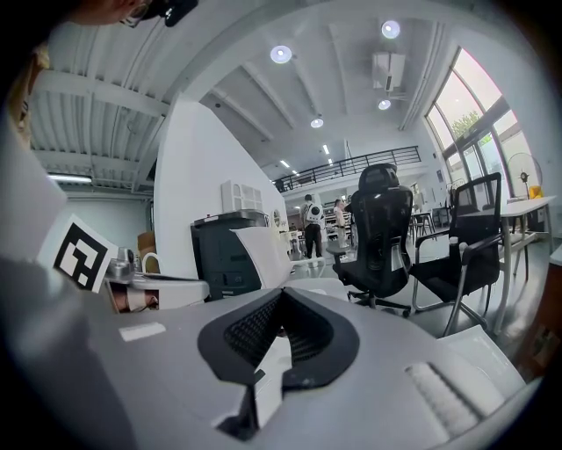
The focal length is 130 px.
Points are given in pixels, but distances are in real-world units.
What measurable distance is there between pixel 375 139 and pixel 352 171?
5.541ft

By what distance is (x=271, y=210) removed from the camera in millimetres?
3870

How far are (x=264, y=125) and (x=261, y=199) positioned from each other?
12.776 feet

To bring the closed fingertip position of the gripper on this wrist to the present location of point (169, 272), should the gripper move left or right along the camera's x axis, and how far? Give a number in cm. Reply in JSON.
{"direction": "left", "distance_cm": 75.7}

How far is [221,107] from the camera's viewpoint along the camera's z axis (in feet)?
12.208

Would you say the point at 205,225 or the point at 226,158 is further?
the point at 226,158

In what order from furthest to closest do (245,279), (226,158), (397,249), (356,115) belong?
(356,115) → (226,158) → (245,279) → (397,249)

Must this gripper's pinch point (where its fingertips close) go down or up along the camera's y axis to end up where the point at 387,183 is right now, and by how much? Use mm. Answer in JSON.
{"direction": "up", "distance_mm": 279}

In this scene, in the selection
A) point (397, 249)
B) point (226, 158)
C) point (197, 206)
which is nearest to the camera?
point (397, 249)

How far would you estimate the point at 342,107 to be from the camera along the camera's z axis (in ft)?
12.502

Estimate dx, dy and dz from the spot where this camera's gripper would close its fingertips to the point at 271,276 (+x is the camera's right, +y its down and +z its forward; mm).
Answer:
(-46, 229, 569)

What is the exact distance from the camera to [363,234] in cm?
69.6

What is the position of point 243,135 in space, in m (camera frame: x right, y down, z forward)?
(-1.667, -3.852, 5.072)

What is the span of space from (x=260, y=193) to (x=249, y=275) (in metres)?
2.577

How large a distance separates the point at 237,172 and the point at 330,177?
4112mm

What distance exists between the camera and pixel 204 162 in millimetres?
1985

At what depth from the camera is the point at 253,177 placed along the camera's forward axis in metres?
3.311

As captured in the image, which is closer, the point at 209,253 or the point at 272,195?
the point at 209,253

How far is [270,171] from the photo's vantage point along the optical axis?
6.520 meters

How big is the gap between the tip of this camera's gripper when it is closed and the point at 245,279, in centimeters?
85.4

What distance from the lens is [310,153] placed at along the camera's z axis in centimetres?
558.5

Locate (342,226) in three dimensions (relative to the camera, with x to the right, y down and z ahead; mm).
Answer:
(1772, 83, 3685)

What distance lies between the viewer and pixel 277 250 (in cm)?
92.7

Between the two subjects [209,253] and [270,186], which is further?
[270,186]

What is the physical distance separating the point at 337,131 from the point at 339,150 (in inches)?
33.70

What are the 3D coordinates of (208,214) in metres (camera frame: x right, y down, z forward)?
(-1.200, -0.156, 2.008)

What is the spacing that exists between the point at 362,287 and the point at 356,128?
6.074 metres
